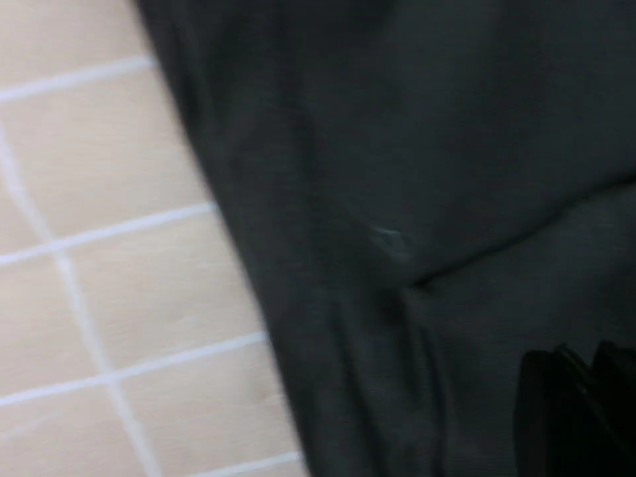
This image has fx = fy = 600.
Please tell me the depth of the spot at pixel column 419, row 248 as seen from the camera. 16.4 cm
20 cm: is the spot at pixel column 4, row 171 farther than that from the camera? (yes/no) No
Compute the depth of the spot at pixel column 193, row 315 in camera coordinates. 17.0 cm
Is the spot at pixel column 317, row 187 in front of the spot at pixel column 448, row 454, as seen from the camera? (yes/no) Yes
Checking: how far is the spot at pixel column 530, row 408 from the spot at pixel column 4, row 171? 13.6 cm
